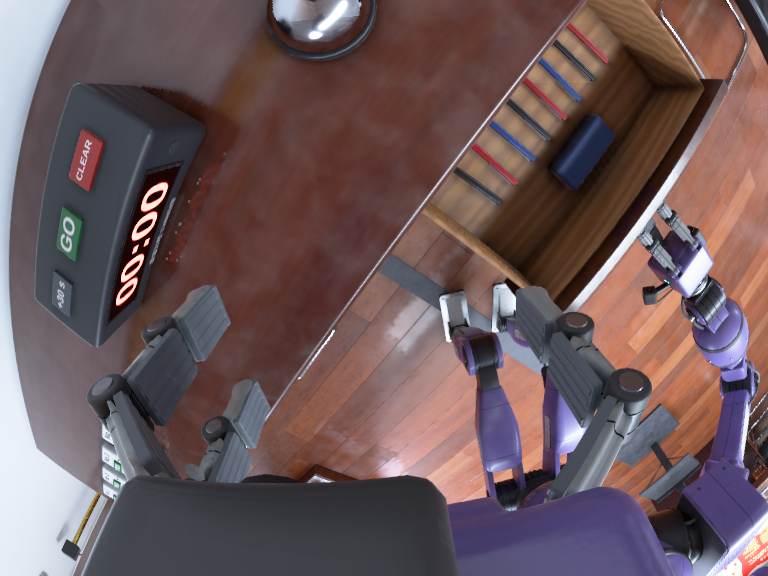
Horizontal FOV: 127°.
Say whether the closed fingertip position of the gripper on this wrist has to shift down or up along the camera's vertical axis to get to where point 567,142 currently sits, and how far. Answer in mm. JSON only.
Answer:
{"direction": "up", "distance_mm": 222}

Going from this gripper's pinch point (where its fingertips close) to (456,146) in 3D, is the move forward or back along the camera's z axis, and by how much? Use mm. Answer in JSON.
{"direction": "forward", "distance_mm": 115}

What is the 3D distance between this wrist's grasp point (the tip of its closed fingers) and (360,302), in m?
1.11

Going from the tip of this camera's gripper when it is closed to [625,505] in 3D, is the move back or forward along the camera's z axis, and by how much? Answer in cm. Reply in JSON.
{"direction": "back", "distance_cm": 12.2}

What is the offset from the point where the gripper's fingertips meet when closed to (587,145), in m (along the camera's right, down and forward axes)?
(0.279, -0.213, 0.232)

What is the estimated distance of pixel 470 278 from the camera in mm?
1229

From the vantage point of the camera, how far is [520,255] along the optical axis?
0.49 metres

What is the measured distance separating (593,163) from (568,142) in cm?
4.5

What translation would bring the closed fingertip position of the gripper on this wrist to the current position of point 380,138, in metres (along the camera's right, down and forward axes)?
(0.001, -0.142, 0.112)

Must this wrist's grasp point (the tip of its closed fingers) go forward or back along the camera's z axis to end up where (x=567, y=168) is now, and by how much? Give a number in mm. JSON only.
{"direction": "forward", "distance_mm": 247}

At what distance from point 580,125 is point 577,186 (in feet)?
0.29

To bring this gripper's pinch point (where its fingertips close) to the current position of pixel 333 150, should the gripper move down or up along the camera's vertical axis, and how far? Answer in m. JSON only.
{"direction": "up", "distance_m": 0.133}

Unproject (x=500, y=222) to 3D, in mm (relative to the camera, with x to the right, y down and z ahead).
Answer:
(165, -93, 466)

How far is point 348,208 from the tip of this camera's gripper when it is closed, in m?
0.17

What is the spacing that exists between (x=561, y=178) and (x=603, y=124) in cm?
10.4

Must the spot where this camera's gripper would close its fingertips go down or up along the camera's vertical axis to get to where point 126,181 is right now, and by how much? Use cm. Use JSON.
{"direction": "up", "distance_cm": 9.3}

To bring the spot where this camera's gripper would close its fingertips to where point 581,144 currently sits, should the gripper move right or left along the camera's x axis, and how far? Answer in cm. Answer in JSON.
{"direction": "right", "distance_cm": 26.9}

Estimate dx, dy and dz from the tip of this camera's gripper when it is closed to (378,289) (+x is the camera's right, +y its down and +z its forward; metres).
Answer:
(-0.016, -0.015, 1.085)

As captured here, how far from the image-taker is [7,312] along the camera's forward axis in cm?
33.4

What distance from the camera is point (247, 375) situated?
0.37m
